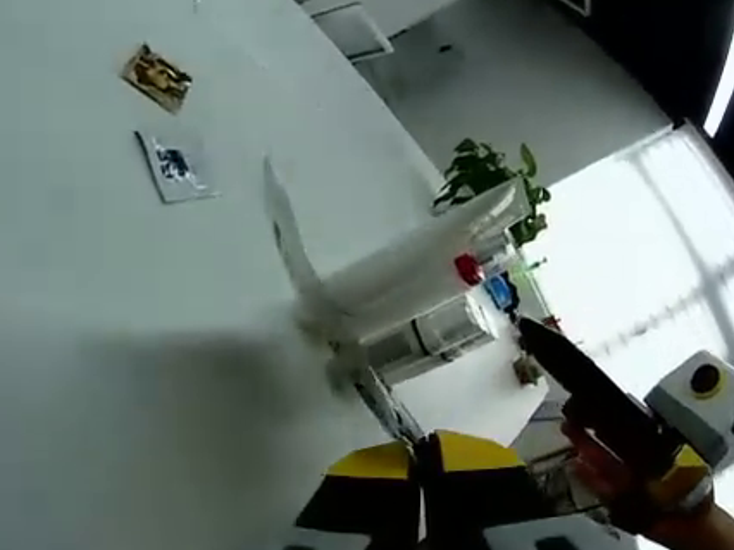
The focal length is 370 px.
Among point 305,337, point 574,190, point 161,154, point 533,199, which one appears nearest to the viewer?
point 161,154

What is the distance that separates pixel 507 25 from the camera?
2.717 metres

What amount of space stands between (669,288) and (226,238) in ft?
8.545

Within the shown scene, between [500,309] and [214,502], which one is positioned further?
[500,309]

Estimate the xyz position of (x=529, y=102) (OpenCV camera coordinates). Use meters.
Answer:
(1.289, -1.411, 2.500)

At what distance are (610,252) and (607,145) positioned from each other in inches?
33.10

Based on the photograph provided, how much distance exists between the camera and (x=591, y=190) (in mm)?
2193

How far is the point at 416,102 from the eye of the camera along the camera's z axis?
2.986 m

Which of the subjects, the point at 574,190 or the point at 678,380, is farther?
the point at 574,190

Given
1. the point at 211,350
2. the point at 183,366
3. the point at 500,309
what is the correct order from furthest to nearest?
the point at 500,309 > the point at 211,350 > the point at 183,366

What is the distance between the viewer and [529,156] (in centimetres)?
98.9

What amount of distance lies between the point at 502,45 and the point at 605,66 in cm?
98.0

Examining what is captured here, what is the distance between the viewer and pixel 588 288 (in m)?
2.110

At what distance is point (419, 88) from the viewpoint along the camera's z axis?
2.998m

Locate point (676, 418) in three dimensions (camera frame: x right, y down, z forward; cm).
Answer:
(21.5, 10.6, 17.3)

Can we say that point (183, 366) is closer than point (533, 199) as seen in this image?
Yes

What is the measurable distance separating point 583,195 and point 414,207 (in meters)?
2.038

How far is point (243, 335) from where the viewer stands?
221 mm

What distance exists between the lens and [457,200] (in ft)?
3.271

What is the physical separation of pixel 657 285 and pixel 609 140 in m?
1.149

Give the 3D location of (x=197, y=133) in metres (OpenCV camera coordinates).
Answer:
(-0.145, -0.115, 0.263)

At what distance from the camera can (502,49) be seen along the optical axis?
2.694 meters

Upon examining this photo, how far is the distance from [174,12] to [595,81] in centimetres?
314.8
